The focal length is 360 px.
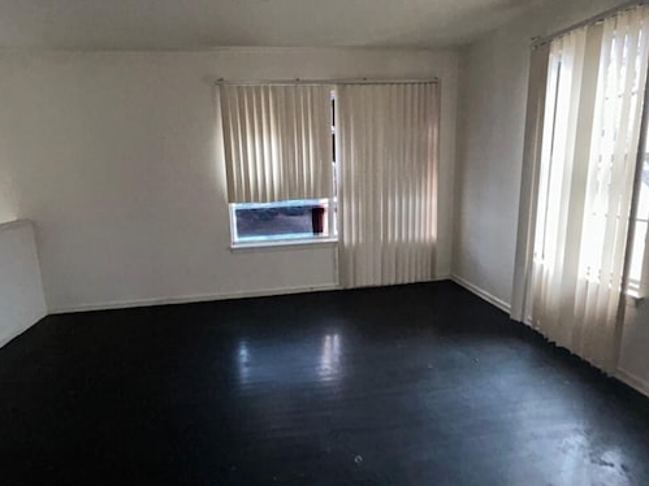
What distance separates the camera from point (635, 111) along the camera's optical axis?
198 cm

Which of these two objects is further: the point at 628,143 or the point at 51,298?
the point at 51,298

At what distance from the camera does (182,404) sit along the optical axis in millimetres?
2080

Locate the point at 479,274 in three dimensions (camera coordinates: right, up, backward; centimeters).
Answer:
(148, -30, -362)

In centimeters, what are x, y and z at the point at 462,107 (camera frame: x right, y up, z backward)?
(136, 136, -360)

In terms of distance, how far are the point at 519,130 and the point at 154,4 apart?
2.79m

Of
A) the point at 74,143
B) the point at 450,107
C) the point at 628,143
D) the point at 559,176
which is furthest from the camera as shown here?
the point at 450,107

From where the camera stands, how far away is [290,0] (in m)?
2.22

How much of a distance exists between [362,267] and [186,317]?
70.0 inches

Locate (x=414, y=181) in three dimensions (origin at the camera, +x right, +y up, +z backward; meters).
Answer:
(0.90, 0.63, -3.69)

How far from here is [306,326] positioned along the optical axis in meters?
3.03

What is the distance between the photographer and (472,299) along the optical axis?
11.6 feet

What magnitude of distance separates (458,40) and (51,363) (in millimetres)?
4227

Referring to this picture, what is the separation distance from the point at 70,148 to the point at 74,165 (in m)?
0.15

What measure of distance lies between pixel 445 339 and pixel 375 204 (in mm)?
1450

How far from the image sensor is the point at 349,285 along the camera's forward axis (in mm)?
3822

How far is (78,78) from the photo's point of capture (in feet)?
9.63

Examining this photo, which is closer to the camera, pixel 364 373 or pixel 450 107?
pixel 364 373

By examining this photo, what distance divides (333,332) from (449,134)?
7.56 ft

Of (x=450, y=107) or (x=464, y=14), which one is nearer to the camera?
(x=464, y=14)

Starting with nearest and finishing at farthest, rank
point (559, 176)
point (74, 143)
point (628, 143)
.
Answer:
point (628, 143) < point (559, 176) < point (74, 143)

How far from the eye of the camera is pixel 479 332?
292 centimetres

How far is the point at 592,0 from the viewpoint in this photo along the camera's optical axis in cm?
222
